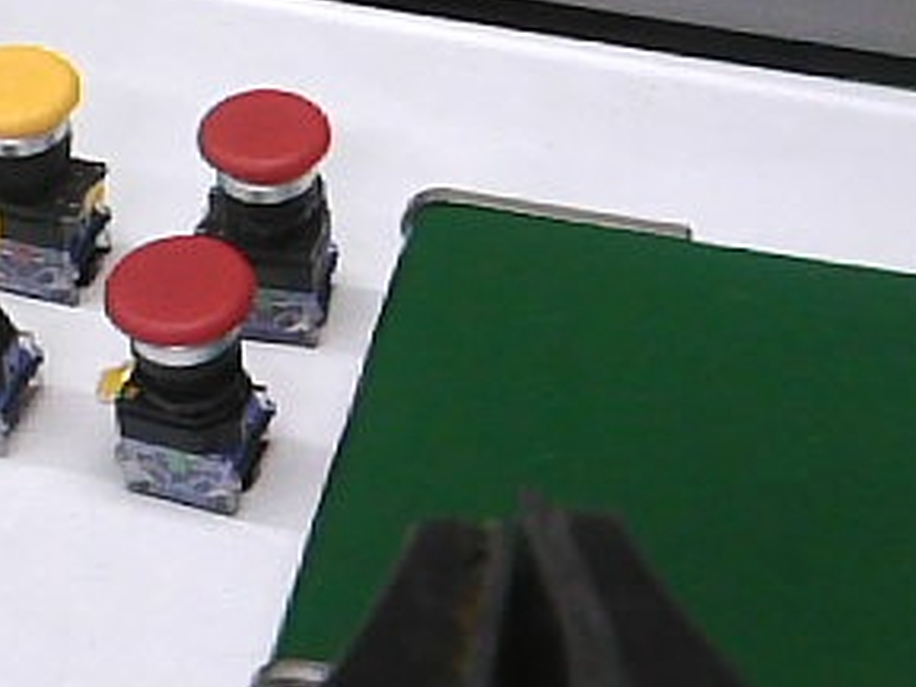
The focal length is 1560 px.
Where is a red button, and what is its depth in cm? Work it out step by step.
Pixel: (265, 138)
Edge pixels: (198, 136), (329, 136)
Size in pixels = 329 − 198 = 131 px
Physical size ≈ 3.7 cm
Depth = focal length × physical size / size in pixels = 1560 × 3.7 / 131 = 44.1 cm
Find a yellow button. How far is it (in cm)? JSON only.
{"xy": [17, 90], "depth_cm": 45.2}
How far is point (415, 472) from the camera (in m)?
0.370
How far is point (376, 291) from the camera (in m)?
0.511
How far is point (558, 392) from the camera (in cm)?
39.1
